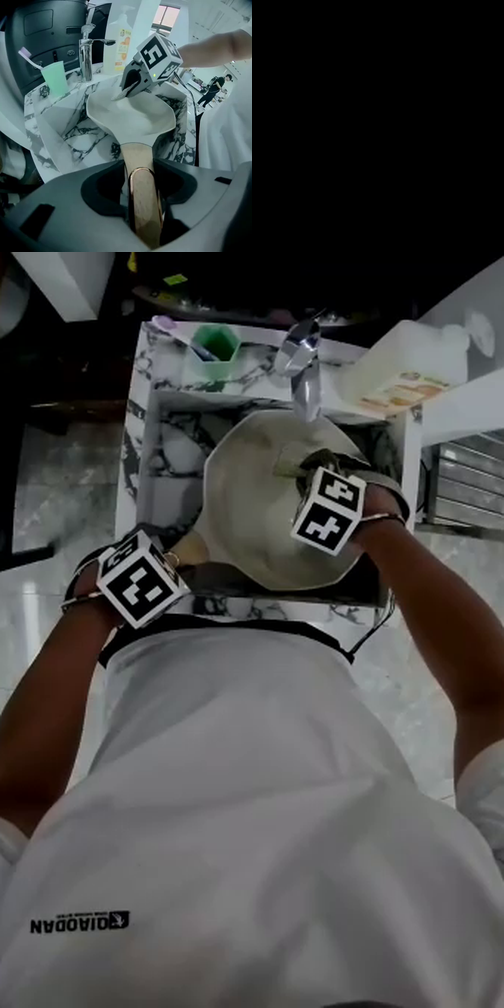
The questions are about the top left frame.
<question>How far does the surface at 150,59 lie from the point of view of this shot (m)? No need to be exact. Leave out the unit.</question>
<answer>0.11</answer>
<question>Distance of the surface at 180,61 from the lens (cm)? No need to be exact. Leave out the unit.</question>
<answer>10</answer>
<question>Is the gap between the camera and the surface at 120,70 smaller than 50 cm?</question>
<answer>yes</answer>
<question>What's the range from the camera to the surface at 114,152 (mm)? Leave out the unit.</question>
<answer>250</answer>
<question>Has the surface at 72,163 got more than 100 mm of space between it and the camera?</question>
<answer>yes</answer>
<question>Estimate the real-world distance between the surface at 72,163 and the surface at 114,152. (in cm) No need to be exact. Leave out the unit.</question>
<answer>15</answer>
